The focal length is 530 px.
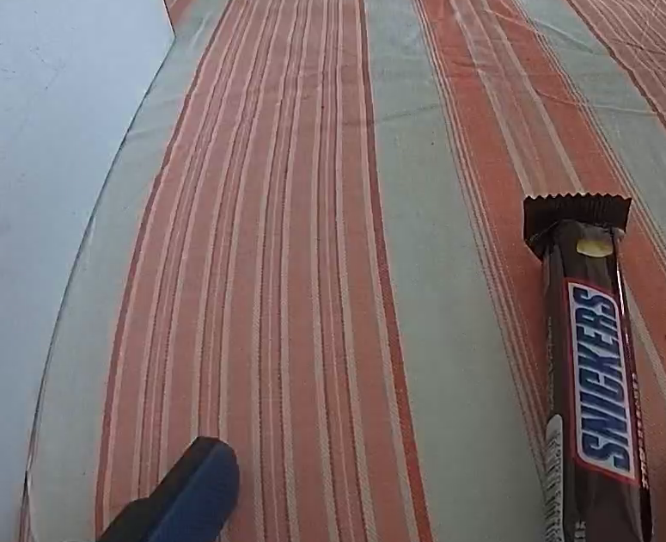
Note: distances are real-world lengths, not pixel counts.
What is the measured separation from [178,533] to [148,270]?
0.097 m

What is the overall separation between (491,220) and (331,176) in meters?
0.056

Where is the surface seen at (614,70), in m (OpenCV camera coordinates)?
(0.115, -0.088, 0.190)

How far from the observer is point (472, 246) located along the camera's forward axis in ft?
0.477

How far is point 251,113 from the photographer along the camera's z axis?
208mm

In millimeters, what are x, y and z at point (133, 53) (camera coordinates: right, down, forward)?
(-100, -101, 225)

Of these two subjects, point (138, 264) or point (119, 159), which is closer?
point (138, 264)

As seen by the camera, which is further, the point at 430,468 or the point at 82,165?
the point at 82,165

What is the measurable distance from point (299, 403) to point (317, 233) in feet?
0.179

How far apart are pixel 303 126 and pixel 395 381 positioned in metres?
0.111

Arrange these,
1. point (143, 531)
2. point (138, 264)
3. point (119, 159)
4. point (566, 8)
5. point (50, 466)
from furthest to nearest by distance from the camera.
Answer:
point (566, 8) > point (119, 159) > point (138, 264) > point (50, 466) > point (143, 531)

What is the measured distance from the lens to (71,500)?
12.1cm

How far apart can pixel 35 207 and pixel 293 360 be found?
0.334 feet

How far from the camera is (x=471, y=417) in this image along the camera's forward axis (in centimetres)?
11.5

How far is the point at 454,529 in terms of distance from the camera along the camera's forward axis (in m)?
0.100

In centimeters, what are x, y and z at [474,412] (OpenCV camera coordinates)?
(3.2, 3.3, 11.5)

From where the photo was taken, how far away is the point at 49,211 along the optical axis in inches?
6.39

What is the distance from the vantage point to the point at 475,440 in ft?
0.365

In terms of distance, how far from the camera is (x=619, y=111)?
0.173m

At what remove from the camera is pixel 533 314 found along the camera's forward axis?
128 millimetres

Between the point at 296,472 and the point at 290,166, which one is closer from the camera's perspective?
the point at 296,472

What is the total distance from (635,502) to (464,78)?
17.1cm

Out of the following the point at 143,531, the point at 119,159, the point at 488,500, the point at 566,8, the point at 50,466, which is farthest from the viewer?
the point at 566,8
